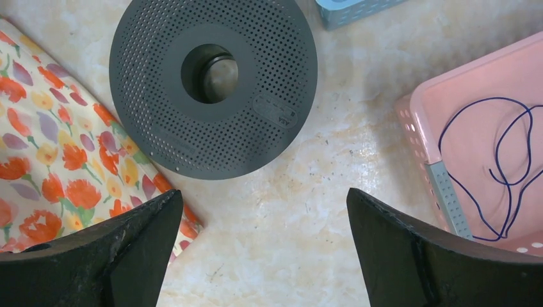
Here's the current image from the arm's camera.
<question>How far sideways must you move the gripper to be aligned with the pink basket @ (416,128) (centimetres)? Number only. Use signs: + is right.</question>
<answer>+12</answer>
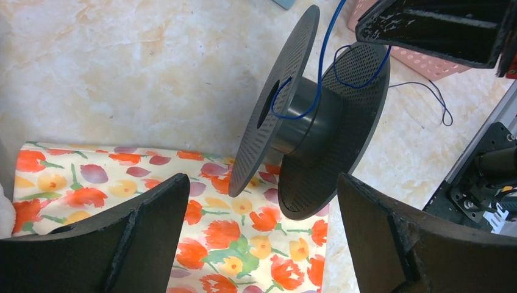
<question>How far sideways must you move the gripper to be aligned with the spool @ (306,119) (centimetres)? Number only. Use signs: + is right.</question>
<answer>+4</answer>
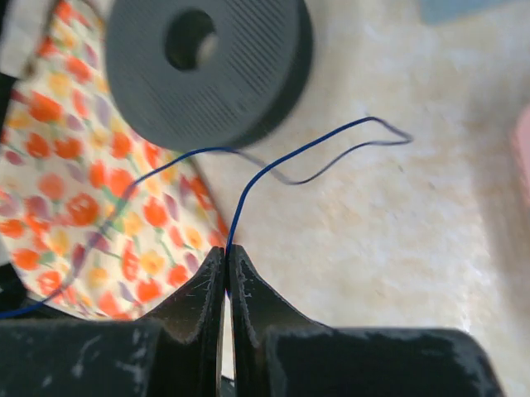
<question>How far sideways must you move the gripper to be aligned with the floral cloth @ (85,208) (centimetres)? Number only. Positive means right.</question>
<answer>-18</answer>
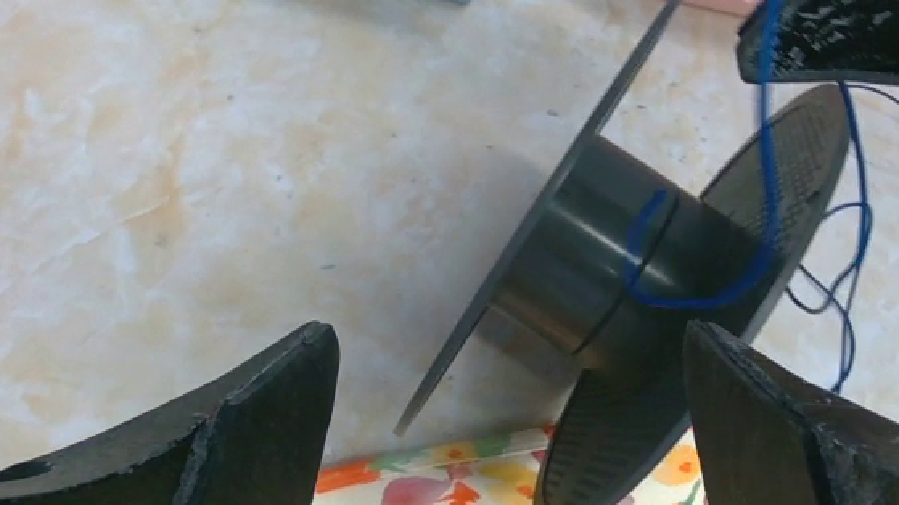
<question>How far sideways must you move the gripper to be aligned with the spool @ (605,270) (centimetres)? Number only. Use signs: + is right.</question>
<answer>+3</answer>
